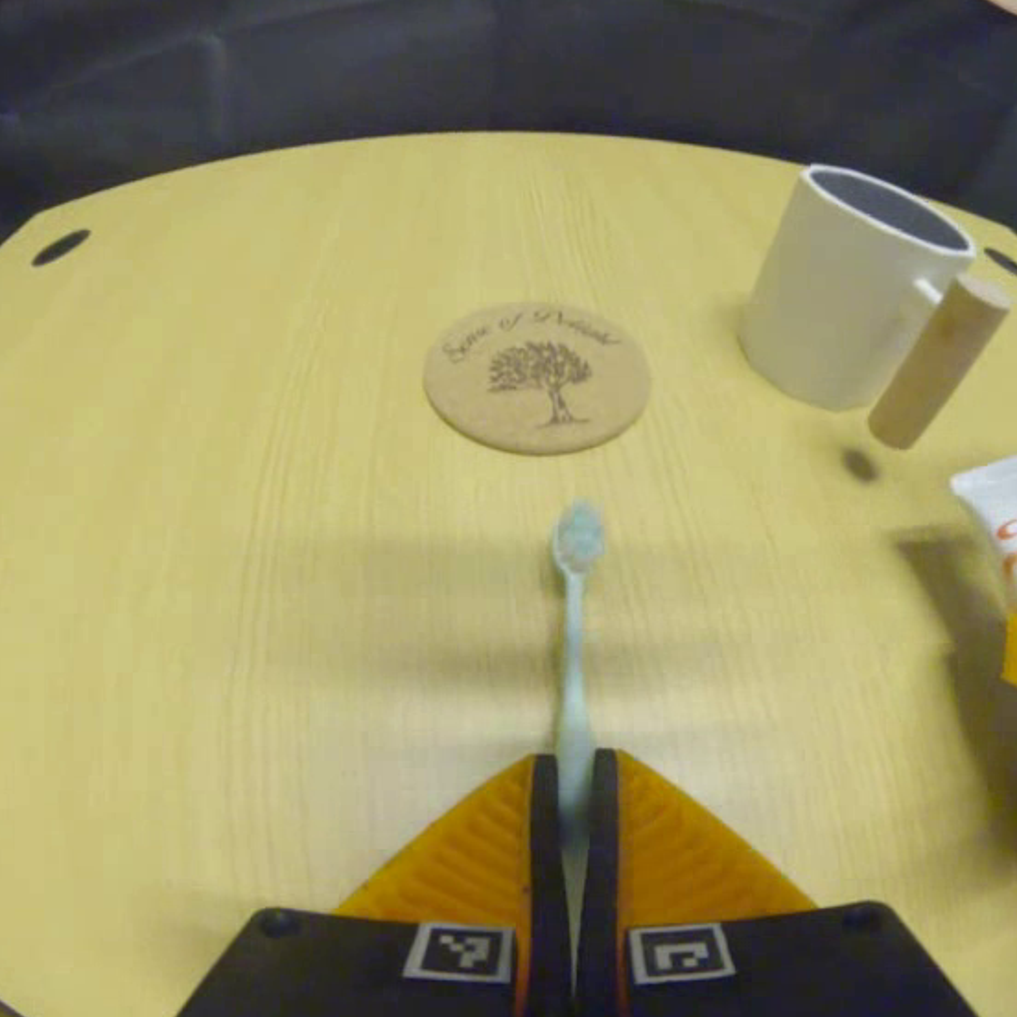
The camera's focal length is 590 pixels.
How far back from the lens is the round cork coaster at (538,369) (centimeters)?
24.1 cm

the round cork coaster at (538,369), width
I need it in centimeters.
9.4 cm

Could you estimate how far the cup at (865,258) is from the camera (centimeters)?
19.1 cm

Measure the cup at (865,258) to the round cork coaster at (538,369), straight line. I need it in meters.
0.147 m

